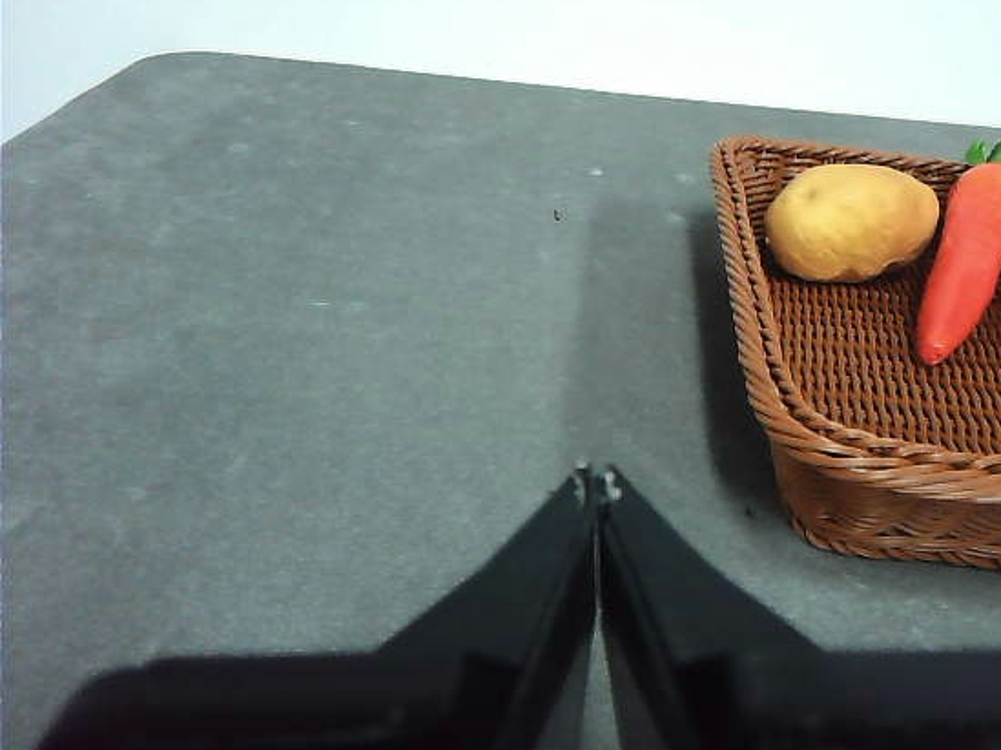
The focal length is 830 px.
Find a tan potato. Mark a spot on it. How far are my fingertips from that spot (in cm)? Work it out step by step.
Where the fingertips would meet: at (603, 524), depth ≈ 12.3 cm
Tan potato: at (845, 223), depth ≈ 40.5 cm
Ahead = object depth - fingertip depth = 40.5 - 12.3 = 28.2 cm
Right of the fingertips ≈ 12.0 cm
Down from the fingertips ≈ -8.0 cm
Straight-line distance = √(ahead² + right² + down²) = √(28.2² + 12.0² + (-8.0)²) = 31.7 cm
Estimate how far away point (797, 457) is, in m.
0.25
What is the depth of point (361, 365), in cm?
34.3
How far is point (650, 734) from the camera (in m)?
0.09
